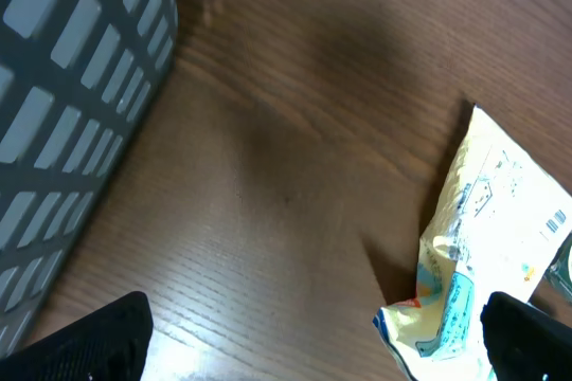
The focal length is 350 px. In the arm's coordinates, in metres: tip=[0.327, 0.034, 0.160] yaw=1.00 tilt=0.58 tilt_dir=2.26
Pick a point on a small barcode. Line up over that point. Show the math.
Small barcode: at (555, 222)
Going straight down, the gripper lands at: (268, 254)
Gap right in the picture ≈ 0.217 m
Gap up in the picture ≈ 0.025 m
Picture right, in the arm's axes = (cos(yaw), sin(yaw)) = (cos(1.00), sin(1.00)) = (0.540, 0.841)
Picture up, in the arm's axes = (-sin(yaw), cos(yaw)) = (-0.841, 0.540)
Move = gap right * picture right + gap up * picture up = 0.217 * (0.540, 0.841) + 0.025 * (-0.841, 0.540) = (0.096, 0.196) m
Target = tip + move = (0.327, 0.034) + (0.096, 0.196) = (0.423, 0.230) m
Distance to move = sqrt(0.096^2 + 0.196^2) = 0.218 m
Lined up before moving (within 0.02 m)? 0.218 >= 0.02, so no
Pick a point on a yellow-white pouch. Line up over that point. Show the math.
Yellow-white pouch: at (507, 212)
Going straight down, the gripper lands at: (268, 254)
Gap right in the picture ≈ 0.168 m
Gap up in the picture ≈ 0.033 m
Picture right, in the arm's axes = (cos(yaw), sin(yaw)) = (cos(1.00), sin(1.00)) = (0.540, 0.841)
Picture up, in the arm's axes = (-sin(yaw), cos(yaw)) = (-0.841, 0.540)
Move = gap right * picture right + gap up * picture up = 0.168 * (0.540, 0.841) + 0.033 * (-0.841, 0.540) = (0.063, 0.159) m
Target = tip + move = (0.327, 0.034) + (0.063, 0.159) = (0.390, 0.193) m
Distance to move = sqrt(0.063^2 + 0.159^2) = 0.171 m
Lined up before moving (within 0.02 m)? 0.171 >= 0.02, so no
